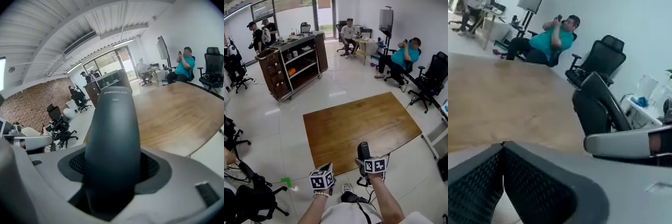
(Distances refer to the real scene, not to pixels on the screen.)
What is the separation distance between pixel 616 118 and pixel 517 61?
70.4cm

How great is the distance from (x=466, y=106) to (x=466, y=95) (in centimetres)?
4.4

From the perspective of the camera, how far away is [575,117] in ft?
2.228

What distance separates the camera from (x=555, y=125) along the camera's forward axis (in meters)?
0.556

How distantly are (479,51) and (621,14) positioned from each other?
2.225 m

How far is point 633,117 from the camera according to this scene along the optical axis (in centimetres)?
245.3

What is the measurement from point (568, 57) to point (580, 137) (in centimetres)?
227.3

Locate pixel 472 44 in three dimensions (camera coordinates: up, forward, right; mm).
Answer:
(1076, 2283, -1403)

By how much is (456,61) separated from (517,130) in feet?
1.084

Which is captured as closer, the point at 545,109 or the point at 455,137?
the point at 455,137

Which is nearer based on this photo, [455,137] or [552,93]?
[455,137]

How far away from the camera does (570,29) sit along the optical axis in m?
2.166

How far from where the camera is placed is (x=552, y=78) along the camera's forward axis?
3.003ft

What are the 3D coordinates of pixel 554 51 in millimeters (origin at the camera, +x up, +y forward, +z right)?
(809, 2218, -44)

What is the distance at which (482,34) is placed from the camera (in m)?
2.676

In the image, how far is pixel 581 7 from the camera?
7.802 ft

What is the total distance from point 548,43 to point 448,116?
2043mm

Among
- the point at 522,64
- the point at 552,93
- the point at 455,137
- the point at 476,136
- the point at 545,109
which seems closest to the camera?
the point at 455,137

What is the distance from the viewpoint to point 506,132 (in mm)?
397

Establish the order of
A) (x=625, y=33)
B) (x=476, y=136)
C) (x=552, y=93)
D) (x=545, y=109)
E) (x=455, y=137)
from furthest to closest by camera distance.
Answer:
(x=625, y=33) > (x=552, y=93) > (x=545, y=109) > (x=476, y=136) > (x=455, y=137)

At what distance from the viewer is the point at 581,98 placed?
0.791ft

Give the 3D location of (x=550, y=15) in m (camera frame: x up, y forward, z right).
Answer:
(1.663, 2.633, -0.078)
